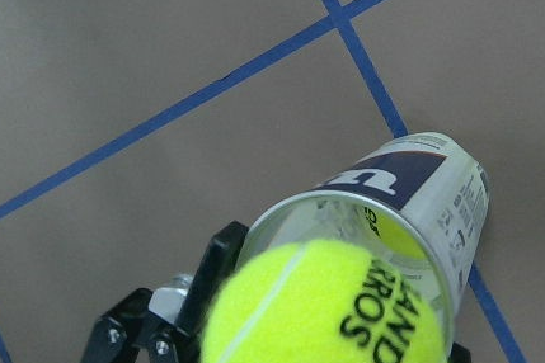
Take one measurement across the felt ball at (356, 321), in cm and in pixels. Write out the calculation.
Actual size ≈ 5.9 cm
Opposite edges: (207, 321), (437, 321)
Size in the image = 437 - 207 = 230 px
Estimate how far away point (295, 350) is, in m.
0.129
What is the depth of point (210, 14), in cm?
43.0
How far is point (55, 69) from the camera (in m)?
0.479
